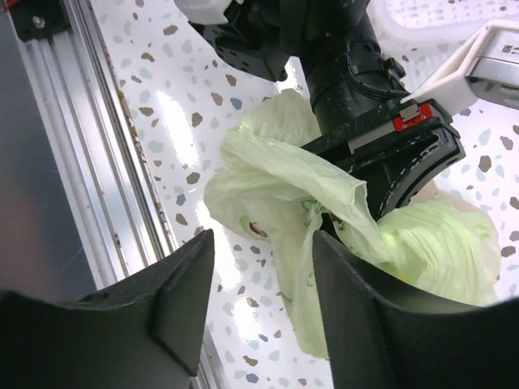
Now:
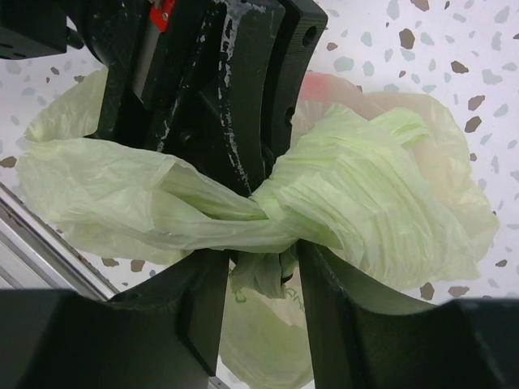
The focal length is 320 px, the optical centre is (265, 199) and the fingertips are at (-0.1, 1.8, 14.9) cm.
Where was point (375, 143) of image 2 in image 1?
[463, 226]
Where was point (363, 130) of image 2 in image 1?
[457, 216]
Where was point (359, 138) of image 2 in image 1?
[455, 219]
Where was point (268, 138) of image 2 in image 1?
[401, 201]
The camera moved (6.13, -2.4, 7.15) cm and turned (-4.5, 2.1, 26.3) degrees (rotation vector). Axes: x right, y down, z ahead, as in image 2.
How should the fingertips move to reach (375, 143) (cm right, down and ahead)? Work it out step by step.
Same point in image 1: (463, 226)
Lens distortion: small
Without the rotation = (463, 226) rotated by (4.5, -2.1, -26.3) degrees = (435, 115)
Parallax in x = 435 − 375 = 60 px
Pixels from centre = 435 − 265 = 170 px
Depth = (focal length × move right − pixels from centre × move ahead) / parallax = (320 × 6.13 − 170 × 7.15) / 60 = (1961.6 − 1215.5) / 60 = 746.1 / 60 = 12.4 cm
Right of the camera = (x − centre x) × depth / focal length = (375 − 265) × 12.4 / 320 = 4.3 cm
Down from the camera = (y − centre y) × depth / focal length = (143 − 199) × 12.4 / 320 = -2.2 cm
From the fingertips = (right, down, depth) − fingertips = (4.3, -2.2, 12.4) − (-0.1, 1.8, 14.9) = (4.4, -4.0, -2.5) cm
If I closed now, would that point be between the fingertips? no
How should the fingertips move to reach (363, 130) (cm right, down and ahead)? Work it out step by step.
Same point in image 1: (457, 216)
Lens distortion: small
Without the rotation = (457, 216) rotated by (4.5, -2.1, -26.3) degrees = (426, 108)
Parallax in x = 426 − 363 = 63 px
Pixels from centre = 426 − 265 = 161 px
Depth = (focal length × move right − pixels from centre × move ahead) / parallax = (320 × 6.13 − 161 × 7.15) / 63 = (1961.6 − 1151.15) / 63 = 810.45 / 63 = 12.9 cm
Right of the camera = (x − centre x) × depth / focal length = (363 − 265) × 12.9 / 320 = 4.0 cm
Down from the camera = (y − centre y) × depth / focal length = (130 − 199) × 12.9 / 320 = -2.8 cm
From the fingertips = (right, down, depth) − fingertips = (4.0, -2.8, 12.9) − (-0.1, 1.8, 14.9) = (4.1, -4.6, -2.0) cm
If I closed now, would that point be between the fingertips? no
